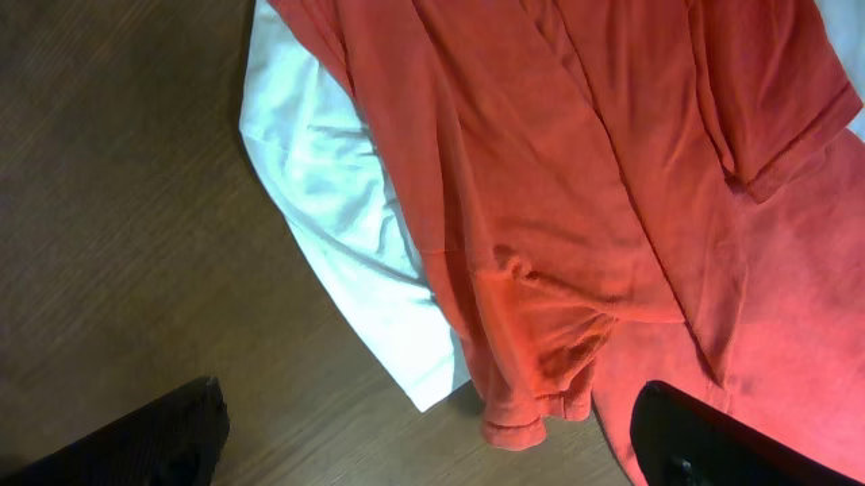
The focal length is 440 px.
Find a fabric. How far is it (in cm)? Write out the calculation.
Location: (316, 164)
Edge pixels: (250, 44), (451, 391)
Size in the image = sqrt((451 - 250)^2 + (391 - 44)^2) = 401 px
Actual size: about 25.1 cm
Depth = focal length * actual size / size in the image = 440 * 25.1 / 401 = 27.5 cm
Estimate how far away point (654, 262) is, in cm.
27.1
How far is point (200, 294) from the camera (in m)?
0.291
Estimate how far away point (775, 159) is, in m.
0.250
